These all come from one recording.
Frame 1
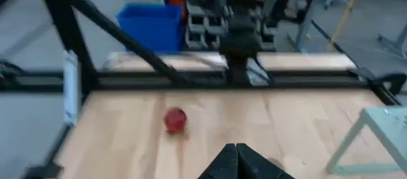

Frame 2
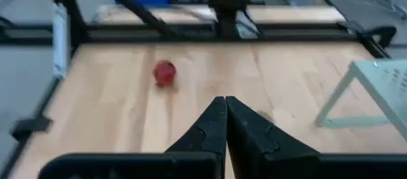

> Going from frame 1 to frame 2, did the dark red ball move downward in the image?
no
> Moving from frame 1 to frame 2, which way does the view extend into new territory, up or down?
down
